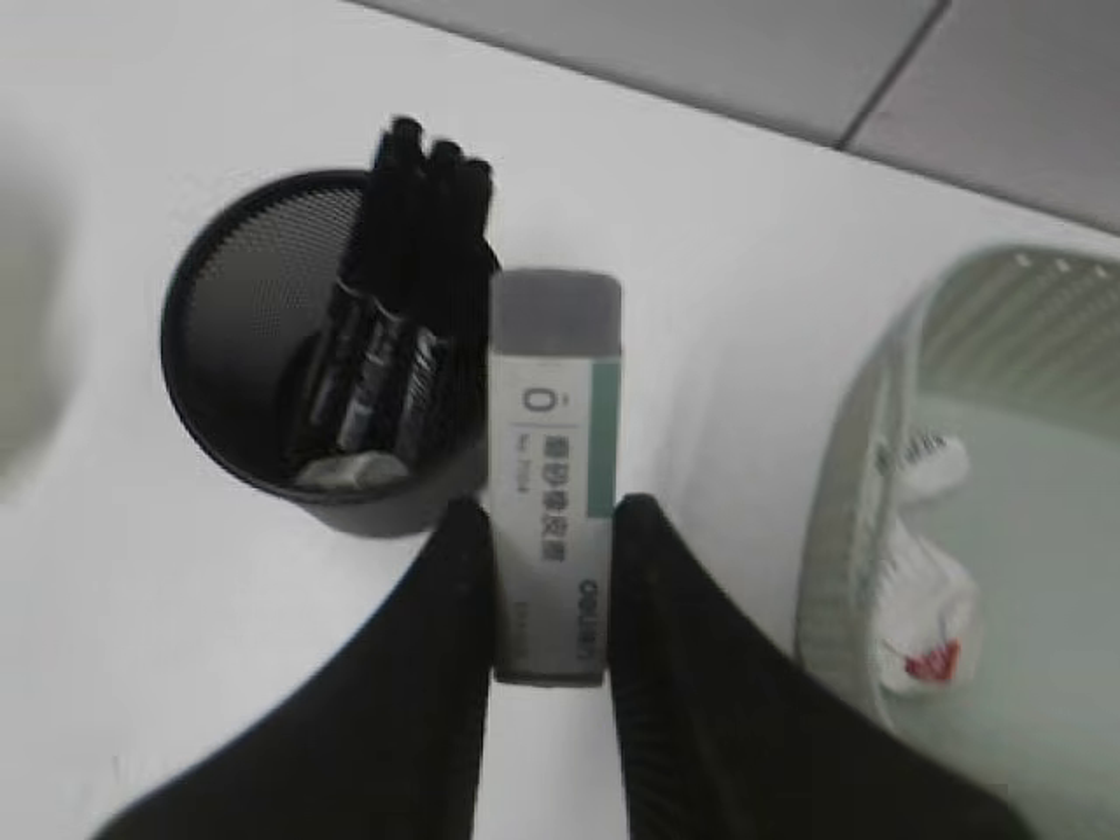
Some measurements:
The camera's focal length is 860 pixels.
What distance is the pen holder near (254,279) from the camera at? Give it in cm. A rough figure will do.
24
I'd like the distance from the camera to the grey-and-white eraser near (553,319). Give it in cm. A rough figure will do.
10
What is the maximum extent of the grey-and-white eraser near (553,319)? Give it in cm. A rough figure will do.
5
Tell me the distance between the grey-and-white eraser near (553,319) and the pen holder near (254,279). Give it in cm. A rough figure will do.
16
